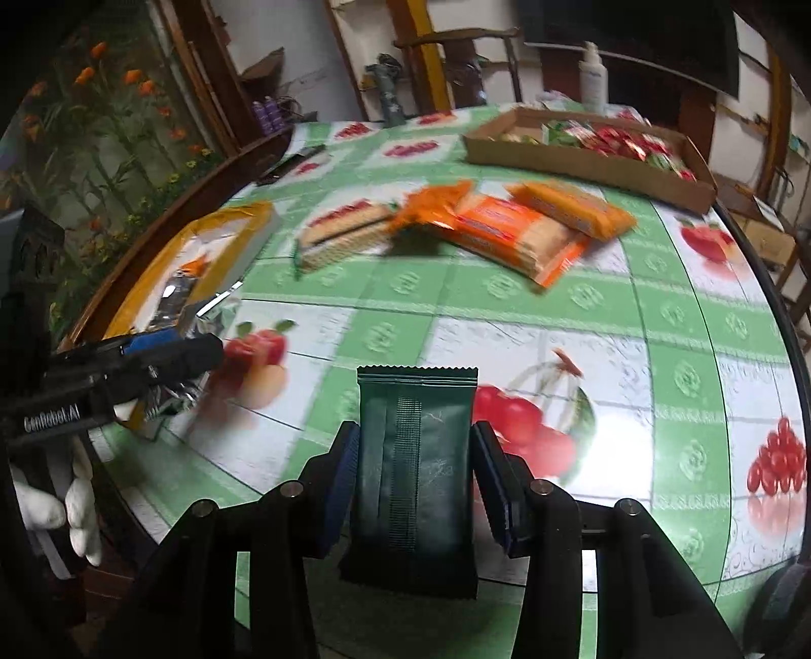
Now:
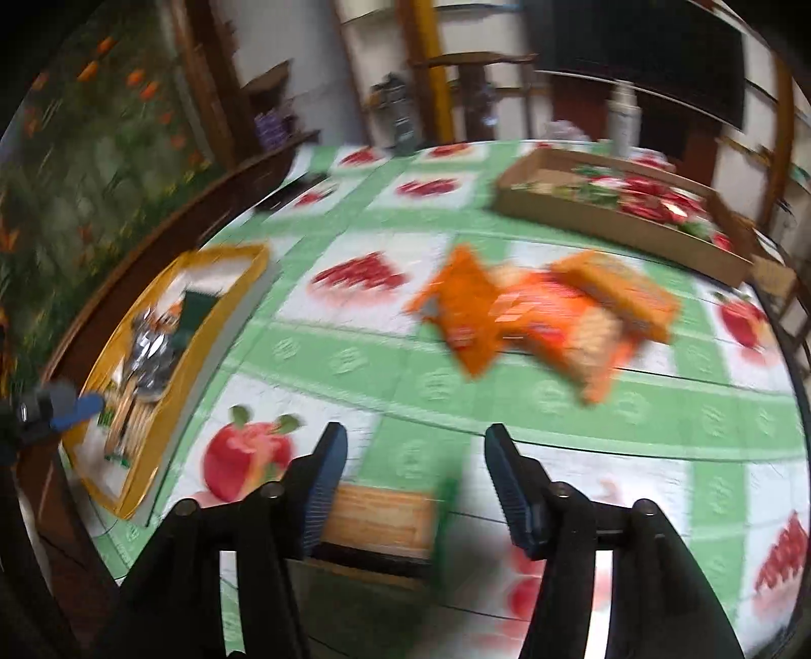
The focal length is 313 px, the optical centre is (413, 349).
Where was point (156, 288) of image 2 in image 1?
[170, 251]
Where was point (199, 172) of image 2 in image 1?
[201, 159]
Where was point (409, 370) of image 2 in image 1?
[383, 276]
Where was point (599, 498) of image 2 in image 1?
[551, 365]
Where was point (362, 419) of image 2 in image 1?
[342, 314]
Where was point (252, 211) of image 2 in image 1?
[254, 184]
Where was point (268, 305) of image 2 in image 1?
[270, 248]
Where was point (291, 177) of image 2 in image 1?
[290, 152]
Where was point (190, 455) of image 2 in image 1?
hidden
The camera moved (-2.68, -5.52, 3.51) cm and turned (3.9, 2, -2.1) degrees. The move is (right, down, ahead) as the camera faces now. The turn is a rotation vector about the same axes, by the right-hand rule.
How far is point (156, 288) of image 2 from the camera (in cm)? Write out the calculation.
Same point in image 1: (170, 251)
Lens distortion: too large to triangulate
Depth by eye ≈ 30.3 cm
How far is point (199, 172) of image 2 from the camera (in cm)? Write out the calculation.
Same point in image 1: (201, 159)
Lens distortion: too large to triangulate
Depth by eye ≈ 98.1 cm
